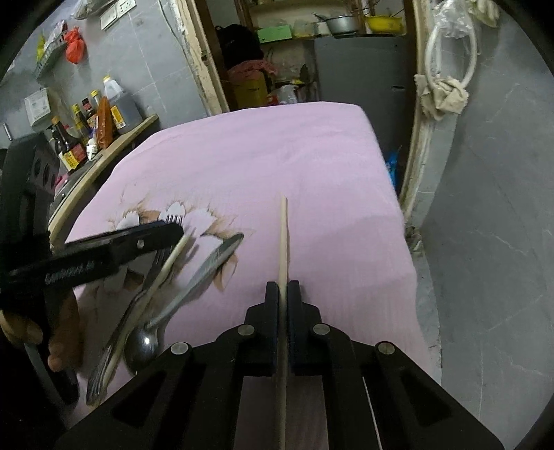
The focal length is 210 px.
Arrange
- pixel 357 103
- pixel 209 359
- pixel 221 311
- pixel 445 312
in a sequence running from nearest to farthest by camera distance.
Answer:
1. pixel 209 359
2. pixel 221 311
3. pixel 445 312
4. pixel 357 103

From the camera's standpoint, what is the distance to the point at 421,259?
2.689 feet

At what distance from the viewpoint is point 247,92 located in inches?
48.94

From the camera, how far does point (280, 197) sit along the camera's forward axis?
0.176 meters

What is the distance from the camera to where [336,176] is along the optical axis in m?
0.182

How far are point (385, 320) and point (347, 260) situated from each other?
45mm

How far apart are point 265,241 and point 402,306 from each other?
0.102 meters

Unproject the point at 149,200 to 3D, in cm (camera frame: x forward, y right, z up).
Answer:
(21.3, -15.0, 3.9)

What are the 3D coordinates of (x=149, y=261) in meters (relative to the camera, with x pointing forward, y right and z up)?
(0.154, -0.108, -0.024)

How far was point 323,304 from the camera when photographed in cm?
11.5

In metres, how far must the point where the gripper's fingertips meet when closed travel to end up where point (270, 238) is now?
0.041

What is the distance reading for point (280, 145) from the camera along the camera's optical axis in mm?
230

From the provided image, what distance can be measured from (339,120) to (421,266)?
84.3 cm

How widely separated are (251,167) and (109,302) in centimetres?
19.0

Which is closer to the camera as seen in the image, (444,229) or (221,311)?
(221,311)

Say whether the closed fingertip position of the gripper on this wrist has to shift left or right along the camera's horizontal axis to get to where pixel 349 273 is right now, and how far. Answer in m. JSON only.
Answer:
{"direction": "right", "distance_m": 0.043}

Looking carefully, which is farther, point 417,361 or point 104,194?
point 104,194

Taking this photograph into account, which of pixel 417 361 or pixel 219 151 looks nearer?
pixel 417 361

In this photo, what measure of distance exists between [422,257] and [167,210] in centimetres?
101.3

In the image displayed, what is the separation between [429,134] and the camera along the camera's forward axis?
0.534 meters

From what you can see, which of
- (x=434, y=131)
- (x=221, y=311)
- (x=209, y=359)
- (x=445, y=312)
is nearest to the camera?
(x=209, y=359)

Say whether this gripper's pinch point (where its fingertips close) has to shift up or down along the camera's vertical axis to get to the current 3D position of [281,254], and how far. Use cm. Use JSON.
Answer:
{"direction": "up", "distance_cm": 2.3}

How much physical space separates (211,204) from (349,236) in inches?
4.85

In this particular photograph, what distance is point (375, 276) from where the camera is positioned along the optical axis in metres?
0.119

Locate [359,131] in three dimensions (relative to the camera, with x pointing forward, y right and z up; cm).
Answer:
(23.0, 10.2, 12.7)

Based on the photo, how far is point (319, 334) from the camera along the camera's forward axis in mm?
76

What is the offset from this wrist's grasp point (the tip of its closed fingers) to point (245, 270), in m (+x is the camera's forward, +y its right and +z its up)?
(0.010, -0.023, 0.012)
